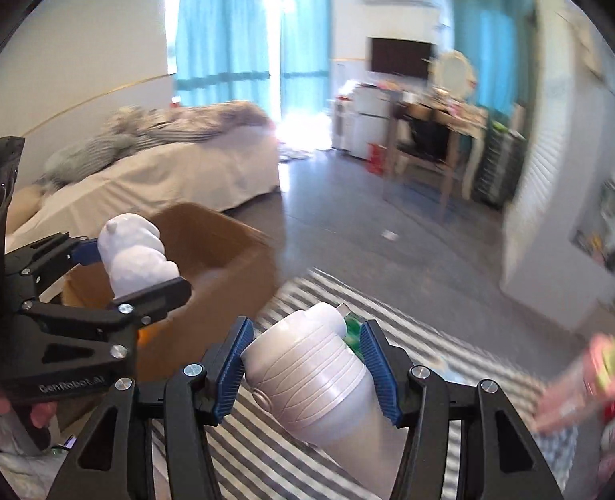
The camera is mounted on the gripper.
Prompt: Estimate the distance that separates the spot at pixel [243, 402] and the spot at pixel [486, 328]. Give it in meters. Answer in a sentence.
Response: My estimate is 1.104 meters.

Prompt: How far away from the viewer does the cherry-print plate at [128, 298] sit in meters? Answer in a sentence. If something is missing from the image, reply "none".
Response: none

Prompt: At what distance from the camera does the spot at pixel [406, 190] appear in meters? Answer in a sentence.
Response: Its depth is about 1.921 meters.

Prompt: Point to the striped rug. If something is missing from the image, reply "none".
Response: [408, 327]

